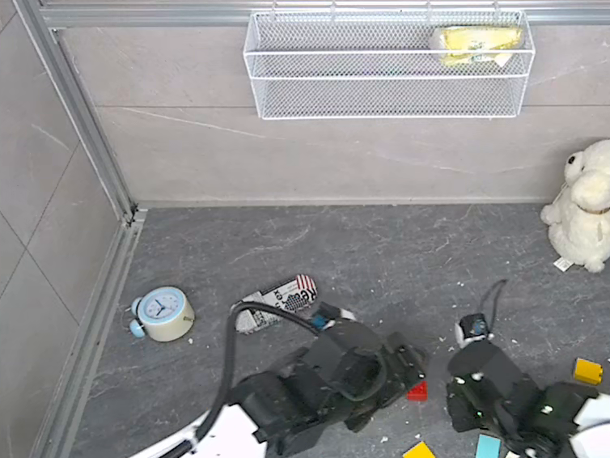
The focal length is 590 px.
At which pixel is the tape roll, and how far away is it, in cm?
(164, 313), 101.2 cm
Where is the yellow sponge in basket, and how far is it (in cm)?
(455, 37), 87.0 cm
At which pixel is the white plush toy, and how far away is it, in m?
(582, 225), 1.073 m
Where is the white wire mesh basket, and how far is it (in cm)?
(440, 64), 91.4 cm
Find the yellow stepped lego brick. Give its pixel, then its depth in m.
(419, 457), 0.886 m
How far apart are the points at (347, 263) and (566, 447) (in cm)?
62.5
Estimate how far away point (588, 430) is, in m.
0.56
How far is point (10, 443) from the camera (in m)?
0.90
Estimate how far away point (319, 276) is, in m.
1.12
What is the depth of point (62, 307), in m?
1.05
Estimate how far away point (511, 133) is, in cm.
114.0
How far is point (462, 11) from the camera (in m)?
0.91
